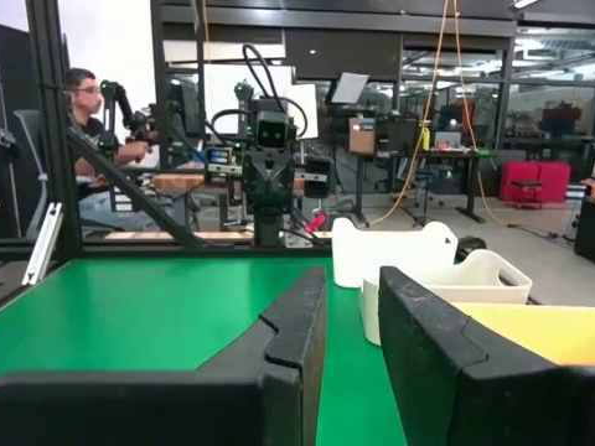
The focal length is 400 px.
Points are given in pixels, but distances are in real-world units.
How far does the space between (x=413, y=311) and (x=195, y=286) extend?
59.1 cm

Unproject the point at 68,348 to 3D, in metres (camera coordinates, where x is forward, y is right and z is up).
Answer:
(0.465, -0.257, -0.142)

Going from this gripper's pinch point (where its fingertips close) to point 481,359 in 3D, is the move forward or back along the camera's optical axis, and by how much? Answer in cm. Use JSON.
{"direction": "back", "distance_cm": 5.0}

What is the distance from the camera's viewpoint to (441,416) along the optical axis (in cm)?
6.4

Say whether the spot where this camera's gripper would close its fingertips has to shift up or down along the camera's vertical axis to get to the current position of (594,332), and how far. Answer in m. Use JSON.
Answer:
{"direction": "down", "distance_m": 0.089}

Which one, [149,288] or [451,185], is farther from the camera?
[451,185]

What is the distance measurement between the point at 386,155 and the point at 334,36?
1.531 meters

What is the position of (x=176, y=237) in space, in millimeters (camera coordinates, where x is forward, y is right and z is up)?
(749, -220, -26)

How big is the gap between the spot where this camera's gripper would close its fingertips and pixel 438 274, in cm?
48.9

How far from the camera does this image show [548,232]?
3.679 m

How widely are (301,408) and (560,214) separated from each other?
517.5 centimetres

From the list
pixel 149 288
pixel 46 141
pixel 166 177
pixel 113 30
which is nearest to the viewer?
pixel 149 288

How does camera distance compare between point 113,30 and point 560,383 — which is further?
point 113,30

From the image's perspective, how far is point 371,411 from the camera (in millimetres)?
359

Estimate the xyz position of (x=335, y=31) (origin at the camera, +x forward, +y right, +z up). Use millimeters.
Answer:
(4406, 428, 2131)

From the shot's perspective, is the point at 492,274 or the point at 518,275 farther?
the point at 492,274

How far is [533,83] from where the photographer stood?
459.4 cm

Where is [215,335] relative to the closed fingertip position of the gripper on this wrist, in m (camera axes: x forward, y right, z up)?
(0.382, -0.115, -0.117)

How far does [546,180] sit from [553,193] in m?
0.201

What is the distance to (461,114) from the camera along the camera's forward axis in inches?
181.93

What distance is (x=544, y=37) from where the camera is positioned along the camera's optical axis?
4475mm

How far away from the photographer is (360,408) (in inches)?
14.30

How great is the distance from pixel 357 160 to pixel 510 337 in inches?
153.40

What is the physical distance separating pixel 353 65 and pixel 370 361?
4.529 metres

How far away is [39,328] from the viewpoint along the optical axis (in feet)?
1.670

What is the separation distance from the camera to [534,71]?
15.007 feet

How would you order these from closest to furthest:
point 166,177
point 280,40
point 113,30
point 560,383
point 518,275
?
point 560,383, point 518,275, point 166,177, point 113,30, point 280,40
